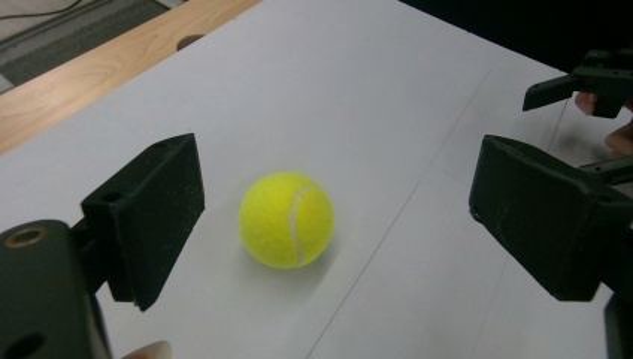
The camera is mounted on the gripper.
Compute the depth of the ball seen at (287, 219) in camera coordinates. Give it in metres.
0.198 m
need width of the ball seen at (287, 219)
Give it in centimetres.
6.2 cm
